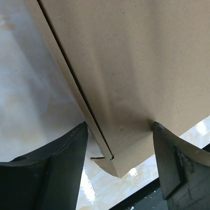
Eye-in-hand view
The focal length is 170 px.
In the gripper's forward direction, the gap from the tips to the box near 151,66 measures 2.2 cm.
